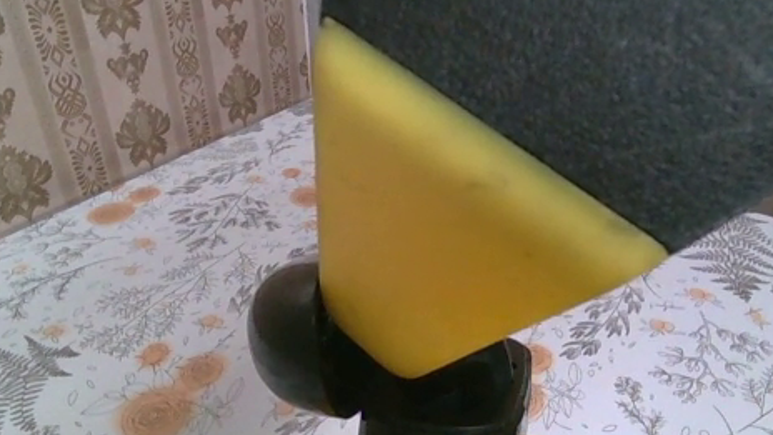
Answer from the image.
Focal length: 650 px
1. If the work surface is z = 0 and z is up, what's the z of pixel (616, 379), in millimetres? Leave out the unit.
0
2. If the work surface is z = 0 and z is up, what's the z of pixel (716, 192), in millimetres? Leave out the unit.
281
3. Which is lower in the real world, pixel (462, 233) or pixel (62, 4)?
pixel (62, 4)
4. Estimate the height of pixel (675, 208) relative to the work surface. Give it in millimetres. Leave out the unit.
280
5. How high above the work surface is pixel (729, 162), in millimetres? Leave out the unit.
283
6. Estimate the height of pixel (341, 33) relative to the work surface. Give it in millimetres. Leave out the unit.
289
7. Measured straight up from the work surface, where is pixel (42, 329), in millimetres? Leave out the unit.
0
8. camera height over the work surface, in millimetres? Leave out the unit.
303
